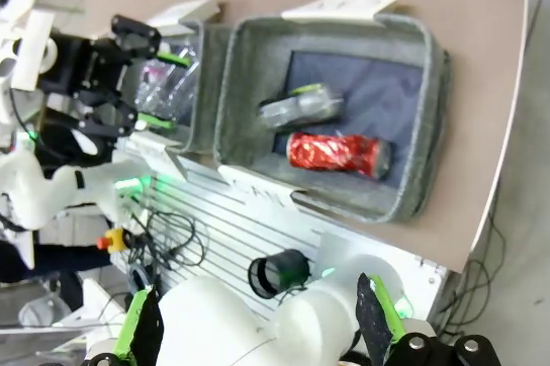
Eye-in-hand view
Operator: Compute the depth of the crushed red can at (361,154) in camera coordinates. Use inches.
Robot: 17.6 in.
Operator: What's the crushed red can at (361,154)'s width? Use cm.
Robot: 4.4 cm.
